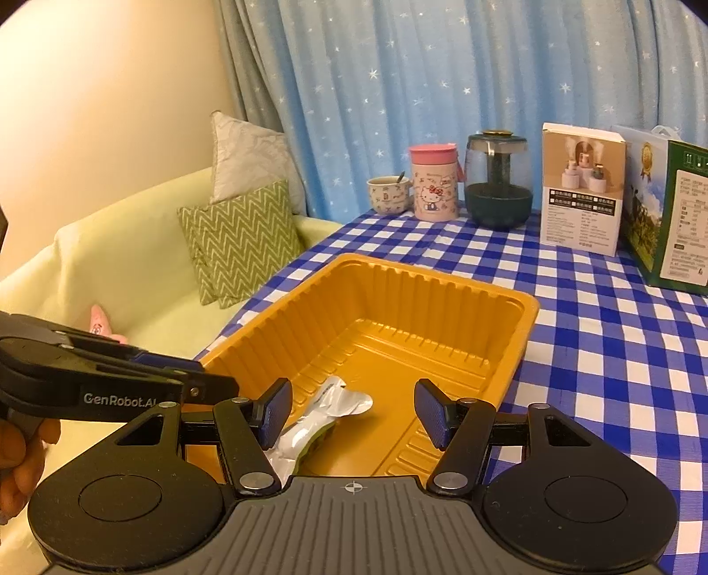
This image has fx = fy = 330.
estimated depth of the point at (366, 226) (centimetres) ... 60.9
estimated depth of the point at (551, 372) (centimetres) ... 25.9
estimated depth of the point at (271, 197) (centimetres) ... 112.7
estimated depth of the point at (489, 73) (centimetres) ... 60.2
estimated depth of the point at (98, 232) (centimetres) ... 89.3
estimated depth of the point at (266, 98) (centimetres) ... 125.1
the point at (271, 197) distance from the point at (273, 343) (centimetres) ... 96.0
measured depth of the point at (273, 343) (centimetres) ... 29.5
